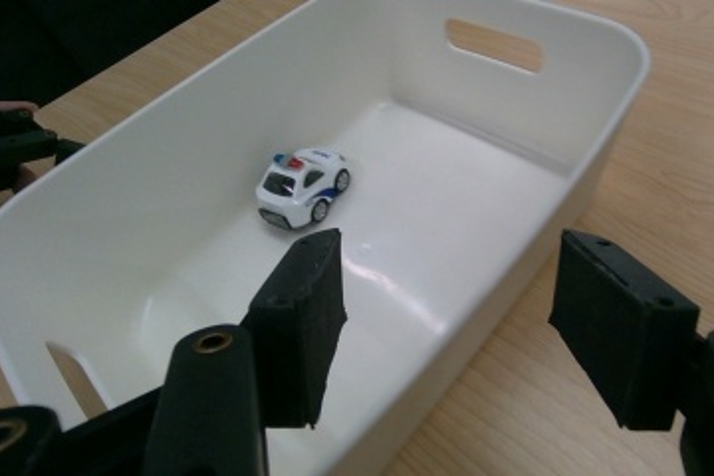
How far is the white plastic bin at (139, 250) from the small white police car at (306, 177), in centimeters? Number only.
10.6
To pick up the small white police car at (306, 177), how wide is it across, in centimeters? Number only.
5.9
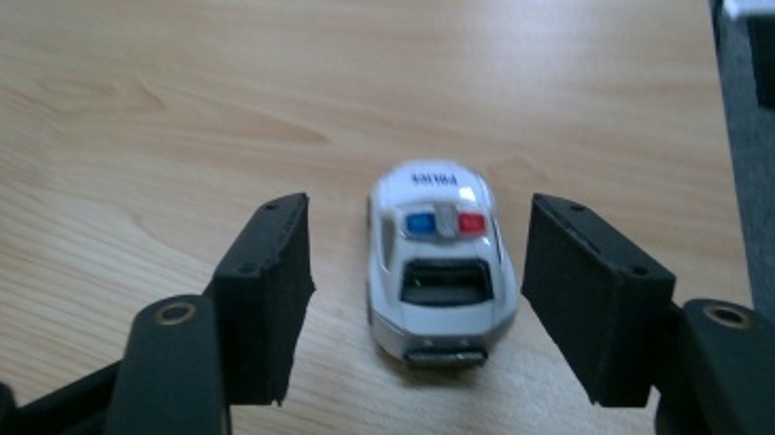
To pick up the small white toy car at (440, 272), how wide is it across, in centimeters? Number only.
3.8
